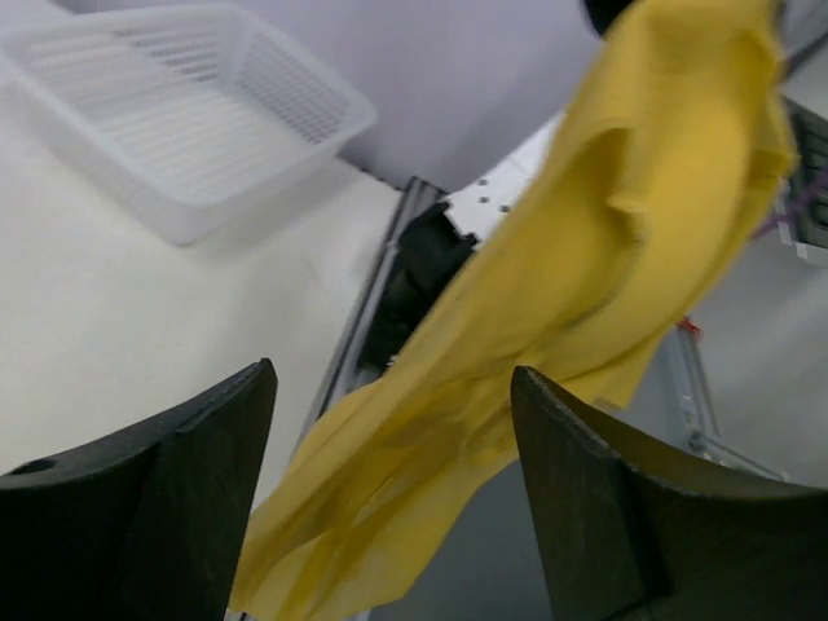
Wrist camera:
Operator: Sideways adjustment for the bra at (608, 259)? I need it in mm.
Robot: 59 mm to the right
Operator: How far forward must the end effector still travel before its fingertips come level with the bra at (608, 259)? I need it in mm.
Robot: 17 mm
